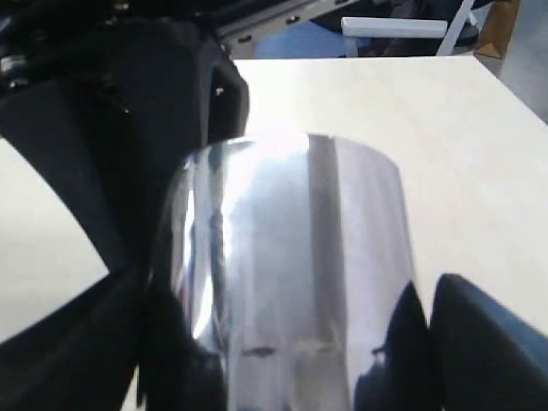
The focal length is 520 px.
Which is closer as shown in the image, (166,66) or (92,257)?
(166,66)

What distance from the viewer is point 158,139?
145mm

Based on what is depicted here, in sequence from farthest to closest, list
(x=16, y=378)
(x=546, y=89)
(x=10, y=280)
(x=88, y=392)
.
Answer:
1. (x=546, y=89)
2. (x=10, y=280)
3. (x=88, y=392)
4. (x=16, y=378)

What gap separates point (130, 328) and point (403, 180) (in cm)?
47.1

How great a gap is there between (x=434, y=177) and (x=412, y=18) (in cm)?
63.2

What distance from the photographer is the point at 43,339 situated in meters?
0.08

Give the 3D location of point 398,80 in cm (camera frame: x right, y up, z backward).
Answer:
(17.3, 17.4, -72.1)

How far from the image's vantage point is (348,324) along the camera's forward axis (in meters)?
0.10

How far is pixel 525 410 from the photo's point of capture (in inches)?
3.14

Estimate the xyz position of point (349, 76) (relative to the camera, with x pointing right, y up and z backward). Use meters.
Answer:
(0.106, 0.180, -0.724)

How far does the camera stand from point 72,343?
0.09m

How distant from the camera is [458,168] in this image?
0.56 metres

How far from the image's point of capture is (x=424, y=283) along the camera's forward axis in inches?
17.19

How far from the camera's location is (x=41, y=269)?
431 millimetres

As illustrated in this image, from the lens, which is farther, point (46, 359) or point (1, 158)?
point (1, 158)

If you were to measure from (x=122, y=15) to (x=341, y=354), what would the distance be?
11.5 centimetres

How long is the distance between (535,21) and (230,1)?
10.517ft
